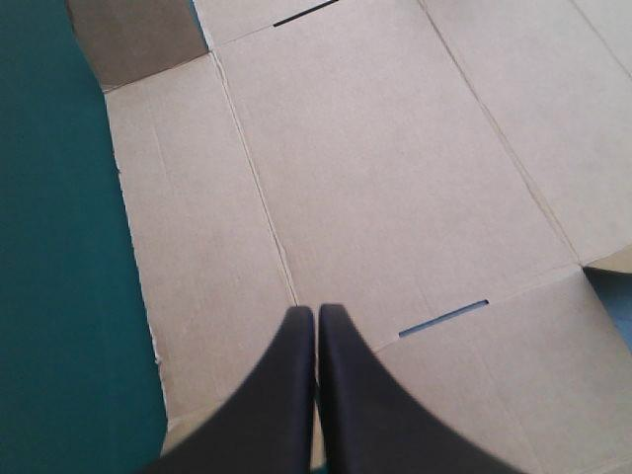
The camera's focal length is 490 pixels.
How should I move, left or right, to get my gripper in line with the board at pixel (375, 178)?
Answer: Right
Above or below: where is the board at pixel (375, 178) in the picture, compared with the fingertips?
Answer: Above
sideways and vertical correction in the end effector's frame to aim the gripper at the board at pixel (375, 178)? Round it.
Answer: 5 cm right, 3 cm down
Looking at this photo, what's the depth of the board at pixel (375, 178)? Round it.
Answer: ~35 cm
